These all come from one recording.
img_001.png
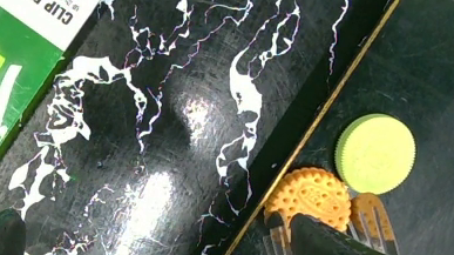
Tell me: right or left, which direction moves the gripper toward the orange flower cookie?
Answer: Right
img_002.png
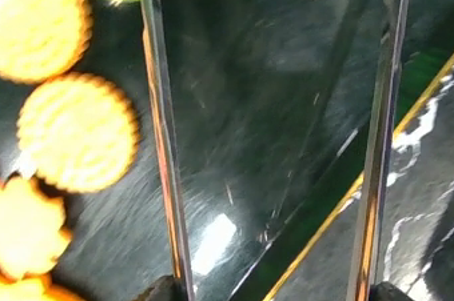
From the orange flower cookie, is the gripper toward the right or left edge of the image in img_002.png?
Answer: Right
